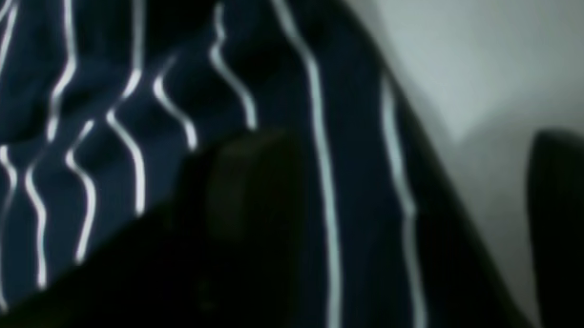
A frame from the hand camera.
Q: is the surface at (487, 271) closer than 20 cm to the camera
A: Yes
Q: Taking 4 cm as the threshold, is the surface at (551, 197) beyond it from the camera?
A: Yes
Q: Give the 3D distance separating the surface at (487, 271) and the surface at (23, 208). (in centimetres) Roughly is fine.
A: 19 cm
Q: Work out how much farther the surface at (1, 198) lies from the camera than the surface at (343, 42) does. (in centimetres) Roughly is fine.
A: 9 cm
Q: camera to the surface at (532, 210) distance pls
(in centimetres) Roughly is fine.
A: 9 cm
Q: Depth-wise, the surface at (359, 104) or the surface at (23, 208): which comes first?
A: The surface at (359, 104)
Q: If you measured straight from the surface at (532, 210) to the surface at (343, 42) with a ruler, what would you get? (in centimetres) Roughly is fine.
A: 8 cm
